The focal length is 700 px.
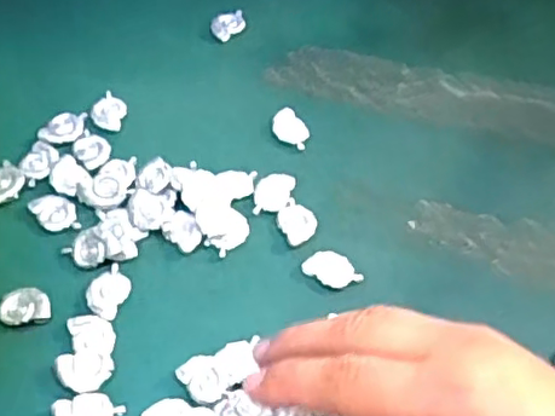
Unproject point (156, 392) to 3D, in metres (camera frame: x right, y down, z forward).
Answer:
(-0.053, 0.081, 0.308)

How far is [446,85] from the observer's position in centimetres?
43.3

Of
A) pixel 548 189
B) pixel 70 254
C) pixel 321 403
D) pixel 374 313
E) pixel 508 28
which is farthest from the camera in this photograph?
pixel 508 28

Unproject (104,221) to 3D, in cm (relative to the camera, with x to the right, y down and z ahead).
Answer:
(-8.6, 0.7, 34.8)

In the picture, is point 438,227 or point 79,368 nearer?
point 79,368

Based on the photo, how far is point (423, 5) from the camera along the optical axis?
1.563ft

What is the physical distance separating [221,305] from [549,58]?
0.277 m

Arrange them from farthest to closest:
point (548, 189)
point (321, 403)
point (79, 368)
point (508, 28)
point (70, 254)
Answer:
point (508, 28) → point (548, 189) → point (70, 254) → point (79, 368) → point (321, 403)

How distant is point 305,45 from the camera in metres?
0.445

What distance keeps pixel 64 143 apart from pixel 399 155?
18.5 cm

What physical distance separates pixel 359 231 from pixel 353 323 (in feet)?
0.349

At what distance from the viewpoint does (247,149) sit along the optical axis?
1.288 ft

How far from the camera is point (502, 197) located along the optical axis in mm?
386

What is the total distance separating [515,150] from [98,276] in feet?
0.797

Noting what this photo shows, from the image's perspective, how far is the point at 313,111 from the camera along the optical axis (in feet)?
1.351

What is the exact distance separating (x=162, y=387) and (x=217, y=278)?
6.0 centimetres

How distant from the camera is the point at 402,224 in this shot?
37.1 centimetres

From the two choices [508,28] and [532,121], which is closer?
[532,121]

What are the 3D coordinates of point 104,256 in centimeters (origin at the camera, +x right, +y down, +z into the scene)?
(-8.3, 2.4, 33.9)

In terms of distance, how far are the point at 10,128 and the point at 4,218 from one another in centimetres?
5.9

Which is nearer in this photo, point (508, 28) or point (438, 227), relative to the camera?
point (438, 227)

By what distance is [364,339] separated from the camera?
251 mm

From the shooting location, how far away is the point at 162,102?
40.8cm
